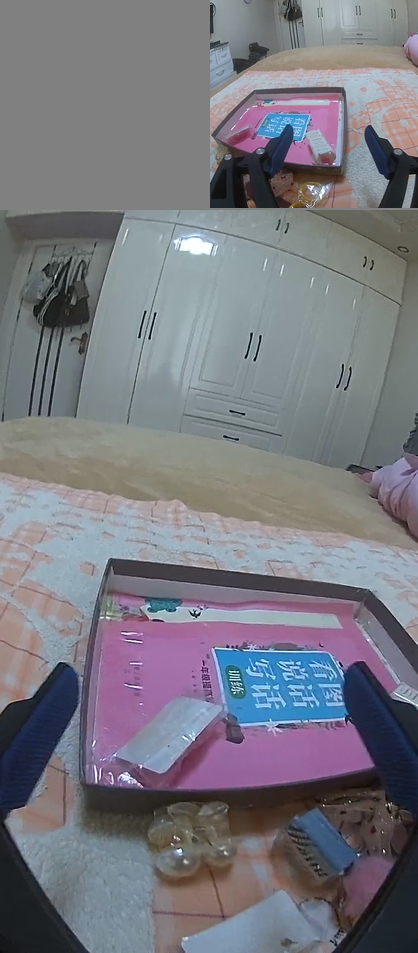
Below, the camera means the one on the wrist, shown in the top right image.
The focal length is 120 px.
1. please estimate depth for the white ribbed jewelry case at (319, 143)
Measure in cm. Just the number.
17.6
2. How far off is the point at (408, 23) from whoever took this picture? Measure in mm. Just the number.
1588
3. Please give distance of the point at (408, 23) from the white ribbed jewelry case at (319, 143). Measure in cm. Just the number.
307.4
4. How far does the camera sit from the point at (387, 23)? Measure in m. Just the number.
1.786
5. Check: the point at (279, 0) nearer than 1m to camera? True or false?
False
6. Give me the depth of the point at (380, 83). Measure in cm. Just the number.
37.6
